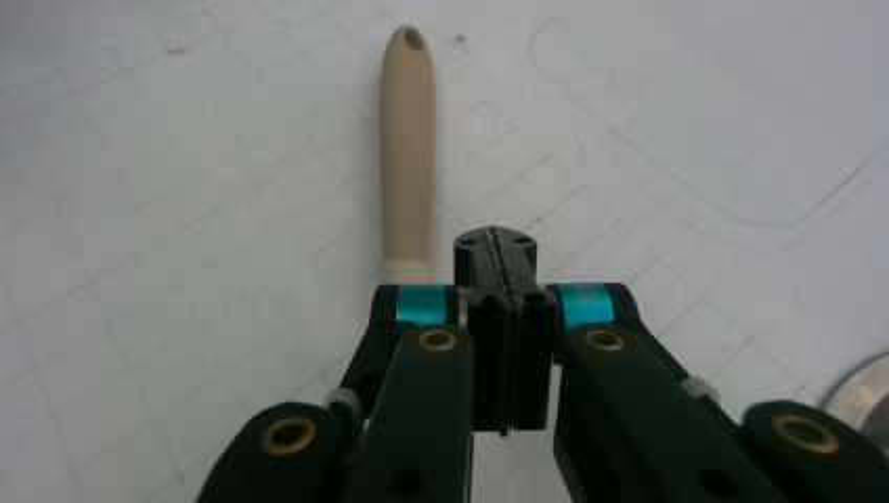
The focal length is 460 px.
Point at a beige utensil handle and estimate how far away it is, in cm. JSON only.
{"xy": [405, 80], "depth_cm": 19.5}
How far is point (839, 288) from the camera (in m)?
0.16
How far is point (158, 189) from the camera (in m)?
0.18
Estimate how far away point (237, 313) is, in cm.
15.5
